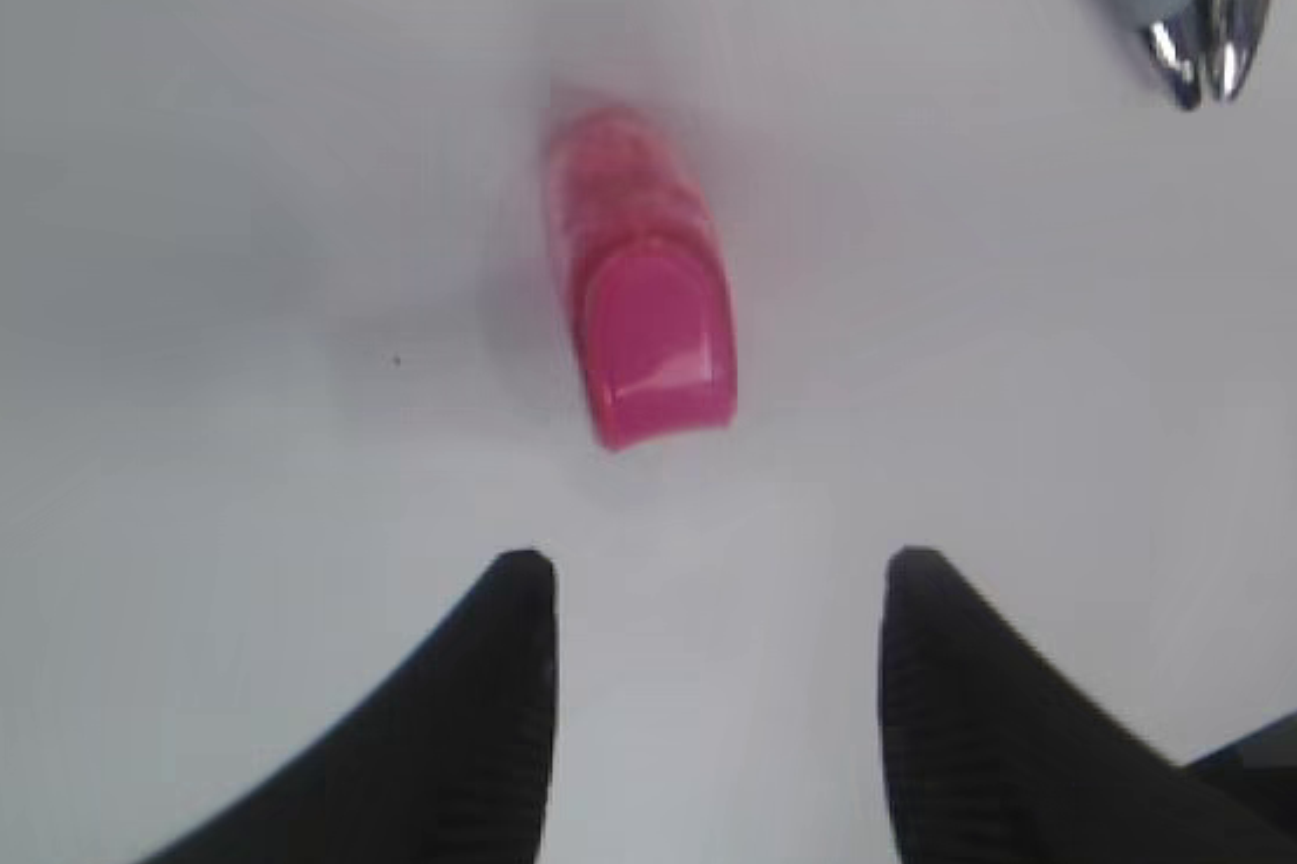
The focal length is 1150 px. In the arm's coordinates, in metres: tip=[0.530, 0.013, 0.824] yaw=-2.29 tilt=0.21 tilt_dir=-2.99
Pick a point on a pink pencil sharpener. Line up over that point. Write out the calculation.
Pink pencil sharpener: at (642, 312)
Spot straight below the gripper: (654, 353)
Gap right in the image ~ -0.005 m
Gap up in the image ~ 0.026 m
Image right, in the arm's axes = (cos(yaw), sin(yaw)) = (cos(-2.29), sin(-2.29)) = (-0.659, -0.752)
Image up, in the arm's axes = (-sin(yaw), cos(yaw)) = (0.752, -0.659)
Move = gap right * image right + gap up * image up = -0.005 * (-0.659, -0.752) + 0.026 * (0.752, -0.659) = (0.023, -0.013) m
Goal = tip + move = (0.530, 0.013) + (0.023, -0.013) = (0.553, 0.000) m
Distance to move = sqrt(0.023**2 + (-0.013)**2) = 0.026 m
Lined up already (within 0.02 m)? 0.026 >= 0.02, so no
